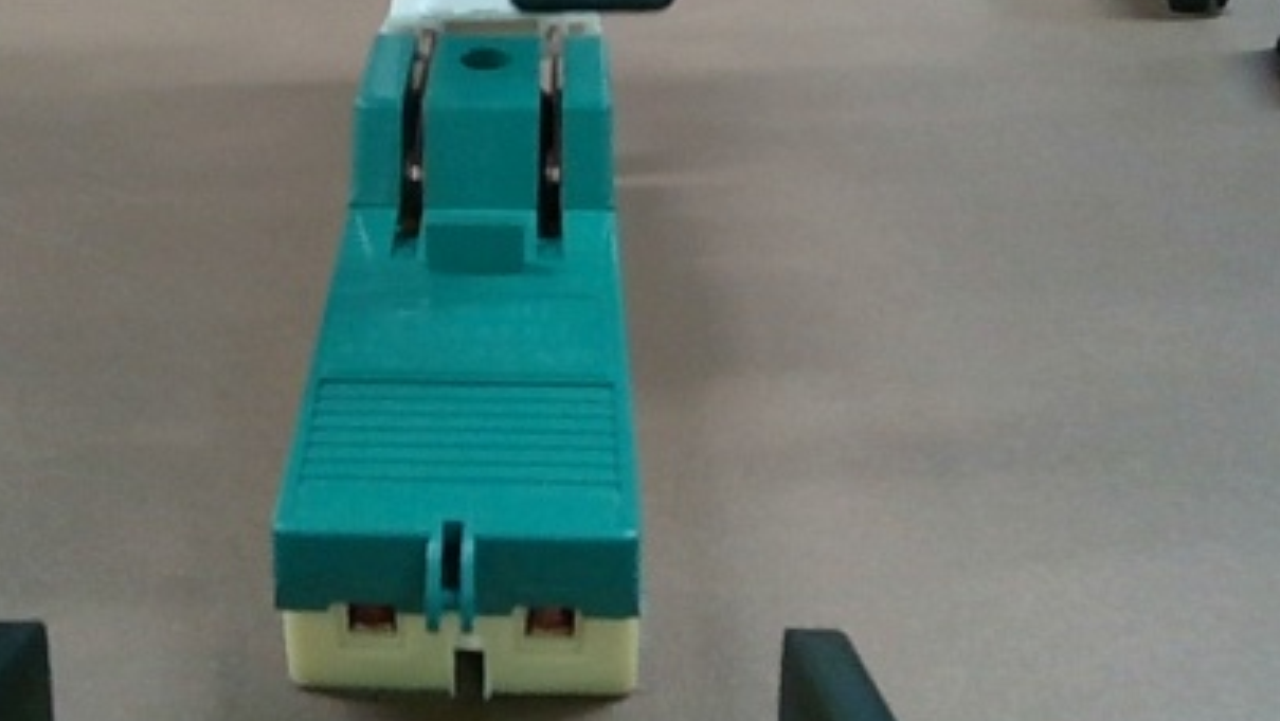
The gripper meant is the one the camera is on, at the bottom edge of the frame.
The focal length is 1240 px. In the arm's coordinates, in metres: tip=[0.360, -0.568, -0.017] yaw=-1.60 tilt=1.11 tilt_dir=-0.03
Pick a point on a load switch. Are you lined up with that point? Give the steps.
Load switch: pixel (465, 382)
Going straight down, the gripper lands at: (412, 701)
Offset right in the picture ≈ 0.007 m
Offset up in the picture ≈ 0.021 m
Picture right, in the arm's axes = (cos(yaw), sin(yaw)) = (cos(-1.60), sin(-1.60)) = (-0.029, -1.000)
Picture up, in the arm's axes = (-sin(yaw), cos(yaw)) = (1.000, -0.029)
Move = offset right × picture right + offset up × picture up = 0.007 × (-0.029, -1.000) + 0.021 × (1.000, -0.029) = (0.021, -0.008) m
Target = tip + move = (0.360, -0.568) + (0.021, -0.008) = (0.381, -0.576) m
Length of the move = √(0.021² + (-0.008)²) = 0.022 m
Lined up (within 0.02 m)? 0.022 ≥ 0.02, so no
